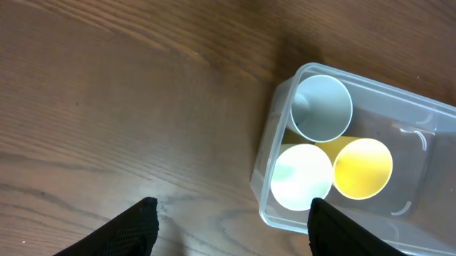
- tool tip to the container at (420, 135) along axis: 27 centimetres
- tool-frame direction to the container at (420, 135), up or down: Down
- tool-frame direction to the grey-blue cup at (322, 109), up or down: Down
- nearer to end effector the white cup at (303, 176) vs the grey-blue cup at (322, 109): The white cup
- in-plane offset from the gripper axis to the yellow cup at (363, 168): Right: 17 centimetres; down: 10 centimetres
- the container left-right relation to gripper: Right
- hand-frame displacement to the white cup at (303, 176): Right: 8 centimetres; down: 10 centimetres; forward: 15 centimetres
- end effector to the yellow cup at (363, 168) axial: 17 centimetres
